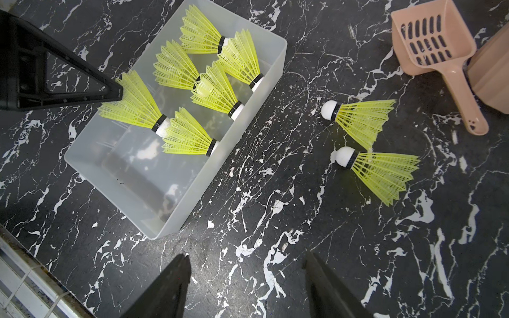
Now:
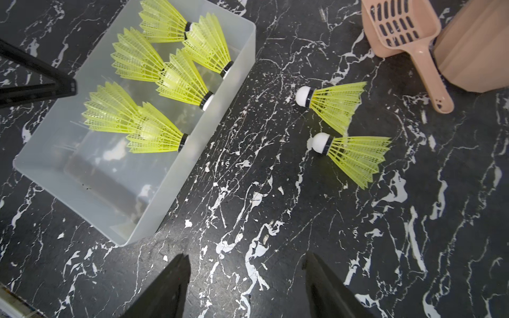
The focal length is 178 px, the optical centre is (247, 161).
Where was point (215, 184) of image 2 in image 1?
[238, 188]
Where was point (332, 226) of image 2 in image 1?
[353, 241]
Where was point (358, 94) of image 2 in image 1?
[387, 112]
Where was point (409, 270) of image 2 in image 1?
[434, 295]
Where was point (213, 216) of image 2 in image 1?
[234, 220]
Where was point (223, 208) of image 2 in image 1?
[244, 213]
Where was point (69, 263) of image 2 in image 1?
[100, 251]
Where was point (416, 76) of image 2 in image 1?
[447, 95]
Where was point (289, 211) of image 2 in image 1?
[309, 222]
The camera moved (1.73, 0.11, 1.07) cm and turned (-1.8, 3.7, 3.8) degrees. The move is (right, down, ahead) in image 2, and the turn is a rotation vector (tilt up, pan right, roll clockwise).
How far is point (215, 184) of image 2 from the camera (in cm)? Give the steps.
Match in image 1: (238, 188)
Lens distortion: small
Corrected for the turn = (238, 188) rotated by (1.8, -3.7, -3.8) degrees = (228, 183)
Parallax in x = 228 - 215 = 13 px
Pixels from centre = 228 - 247 = -19 px
Depth = (focal length * move right - pixels from centre * move ahead) / parallax = (178 * 1.73 - (-19) * 1.07) / 13 = (307.94 - (-20.33)) / 13 = 328.27 / 13 = 25.3 cm
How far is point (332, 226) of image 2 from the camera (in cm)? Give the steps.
Match in image 1: (353, 241)
Lens distortion: small, but non-square pixels can throw off triangulation
Estimated depth ~ 23.6 cm
